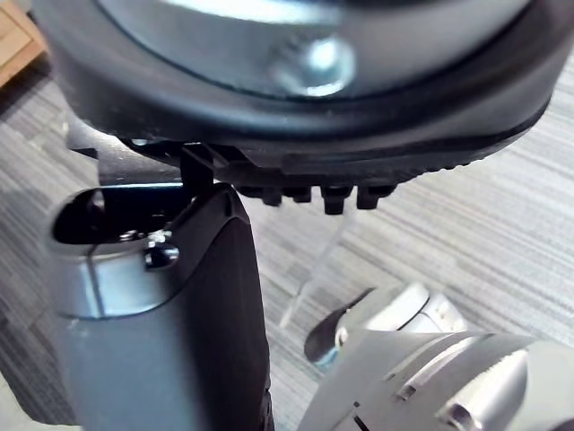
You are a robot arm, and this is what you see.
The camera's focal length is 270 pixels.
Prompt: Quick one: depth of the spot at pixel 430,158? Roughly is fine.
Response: About 0.07 m.

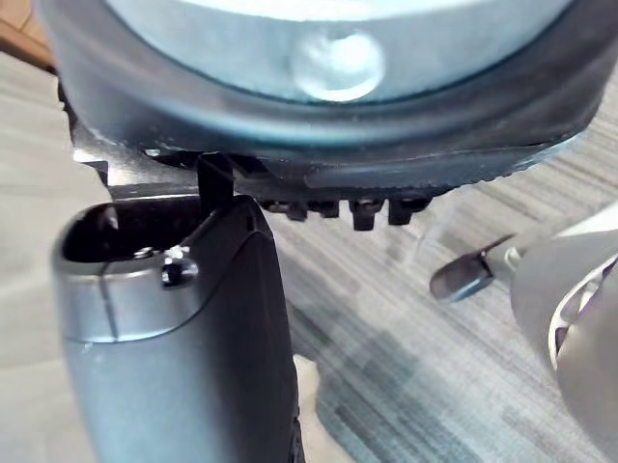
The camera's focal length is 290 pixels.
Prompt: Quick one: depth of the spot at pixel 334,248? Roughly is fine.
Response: About 0.65 m.

